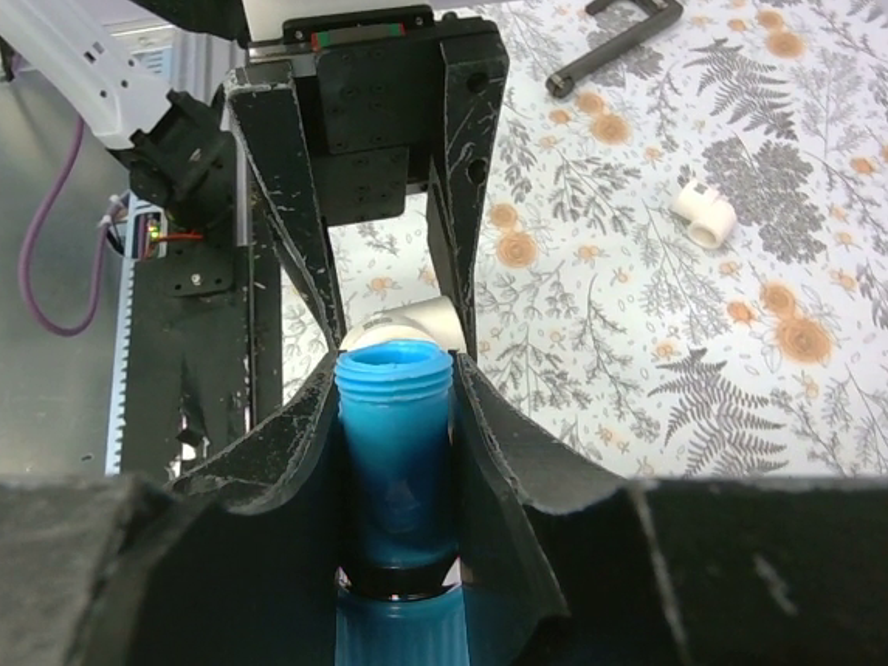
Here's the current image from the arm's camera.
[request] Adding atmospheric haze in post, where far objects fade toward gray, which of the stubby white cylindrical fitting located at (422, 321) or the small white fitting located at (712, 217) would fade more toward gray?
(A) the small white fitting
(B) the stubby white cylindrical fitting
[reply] (A) the small white fitting
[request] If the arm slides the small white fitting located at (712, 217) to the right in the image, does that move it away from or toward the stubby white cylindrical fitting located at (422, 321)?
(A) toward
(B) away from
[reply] (B) away from
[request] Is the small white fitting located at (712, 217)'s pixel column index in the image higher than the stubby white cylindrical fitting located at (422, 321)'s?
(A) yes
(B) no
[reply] (A) yes
